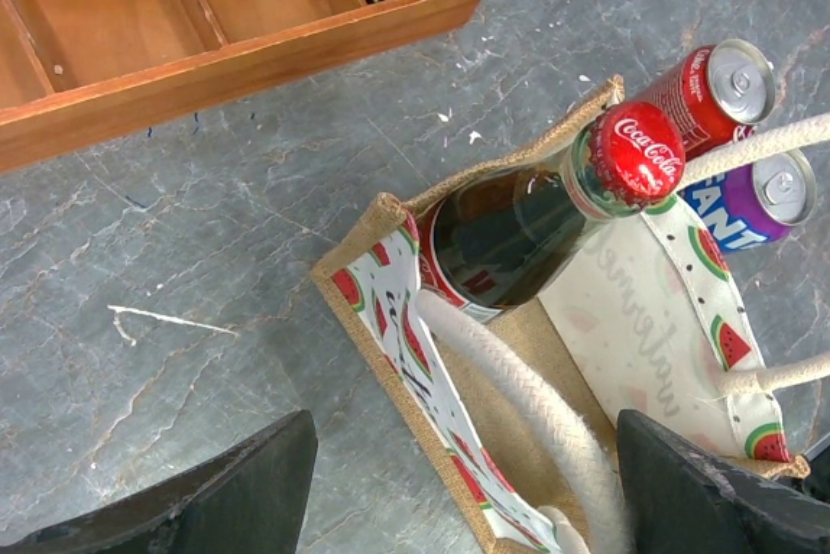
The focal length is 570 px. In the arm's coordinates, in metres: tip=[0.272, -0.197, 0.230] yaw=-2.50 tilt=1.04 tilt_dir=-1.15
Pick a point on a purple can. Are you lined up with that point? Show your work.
Purple can: pixel (749, 206)
Where the gripper would land if it went straight down: (345, 416)
Error right in the image: about 0.225 m
Error up in the image: about 0.125 m
Image right, in the arm's axes = (cos(yaw), sin(yaw)) = (cos(-2.50), sin(-2.50)) = (-0.801, -0.598)
Image up, in the arm's axes = (-sin(yaw), cos(yaw)) = (0.598, -0.801)
Move = error right * image right + error up * image up = 0.225 * (-0.801, -0.598) + 0.125 * (0.598, -0.801) = (-0.105, -0.235) m
New position = tip + move = (0.272, -0.197) + (-0.105, -0.235) = (0.167, -0.432) m
Length of the move = sqrt((-0.105)^2 + (-0.235)^2) = 0.257 m
Lined up (within 0.02 m)? 0.257 >= 0.02, so no
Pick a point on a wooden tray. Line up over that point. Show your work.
Wooden tray: pixel (94, 71)
Where the gripper would land if it went straight down: (345, 416)
Error right in the image: about -0.144 m
Error up in the image: about 0.193 m
Image right, in the arm's axes = (cos(yaw), sin(yaw)) = (cos(-2.50), sin(-2.50)) = (-0.801, -0.598)
Image up, in the arm's axes = (-sin(yaw), cos(yaw)) = (0.598, -0.801)
Move = error right * image right + error up * image up = -0.144 * (-0.801, -0.598) + 0.193 * (0.598, -0.801) = (0.231, -0.068) m
New position = tip + move = (0.272, -0.197) + (0.231, -0.068) = (0.503, -0.265) m
Length of the move = sqrt(0.231^2 + (-0.068)^2) = 0.241 m
Already lined up (within 0.02 m)? 0.241 >= 0.02, so no
